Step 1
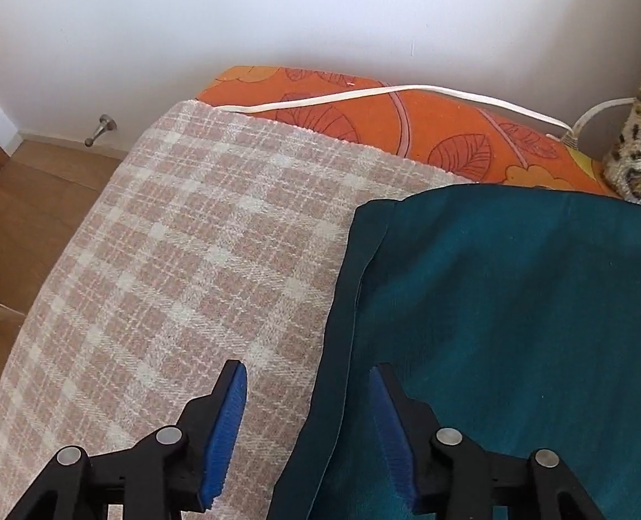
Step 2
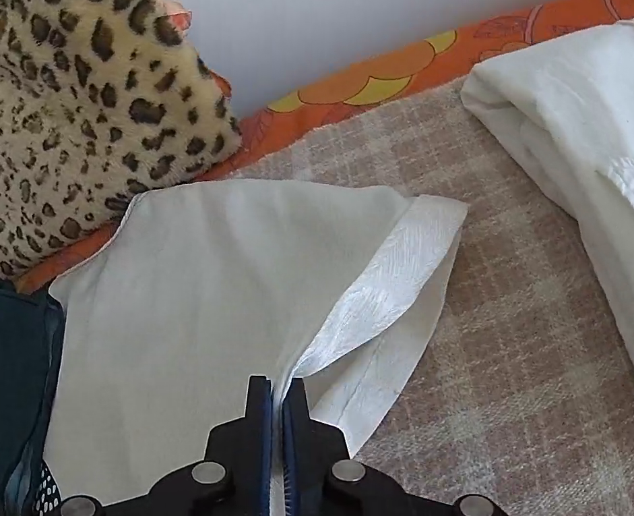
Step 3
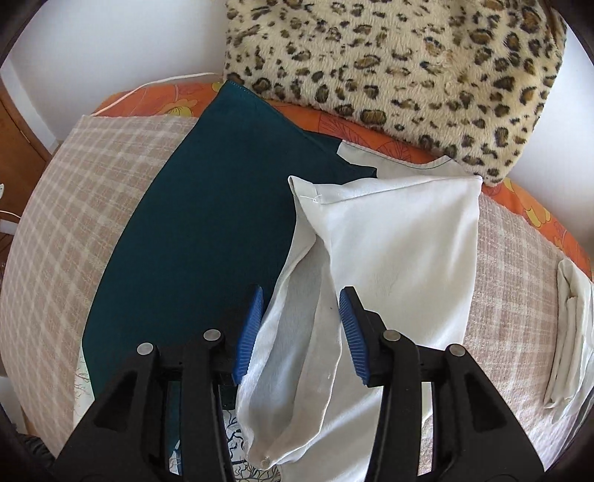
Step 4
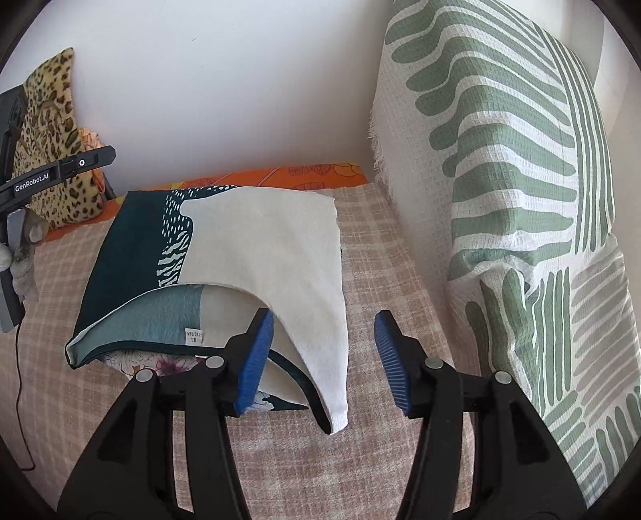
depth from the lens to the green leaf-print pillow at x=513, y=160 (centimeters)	19.0
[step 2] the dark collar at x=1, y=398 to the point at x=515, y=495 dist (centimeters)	36.5
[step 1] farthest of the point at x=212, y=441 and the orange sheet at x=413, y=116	orange sheet at x=413, y=116
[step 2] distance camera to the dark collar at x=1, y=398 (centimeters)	25.9
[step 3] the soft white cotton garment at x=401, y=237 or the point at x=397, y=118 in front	soft white cotton garment at x=401, y=237
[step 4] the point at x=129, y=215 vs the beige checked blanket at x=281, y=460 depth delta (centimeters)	6.7
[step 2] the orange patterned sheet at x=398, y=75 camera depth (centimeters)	26.9
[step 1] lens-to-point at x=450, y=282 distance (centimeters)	15.3
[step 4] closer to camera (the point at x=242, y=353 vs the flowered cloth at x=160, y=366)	point at x=242, y=353
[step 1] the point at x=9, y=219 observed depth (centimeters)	73.0
